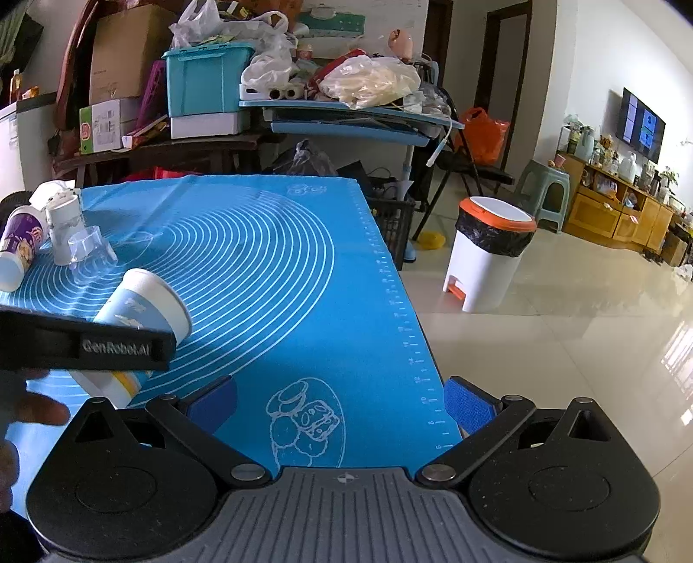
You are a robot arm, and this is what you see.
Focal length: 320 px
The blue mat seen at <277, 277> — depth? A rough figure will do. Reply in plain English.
Roughly 306 mm from the viewpoint.
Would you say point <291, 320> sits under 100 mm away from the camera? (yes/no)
no
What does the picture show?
A gripper reaches over a table with a patterned covering and several cups, in a cluttered room with a shiny tiled floor.
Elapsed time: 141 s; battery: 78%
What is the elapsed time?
The elapsed time is 141 s.
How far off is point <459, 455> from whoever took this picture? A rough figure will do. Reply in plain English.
It's about 62 mm away.
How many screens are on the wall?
Just one
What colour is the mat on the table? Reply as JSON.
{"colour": "blue"}
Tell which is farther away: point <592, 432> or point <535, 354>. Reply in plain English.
Point <535, 354> is further away.
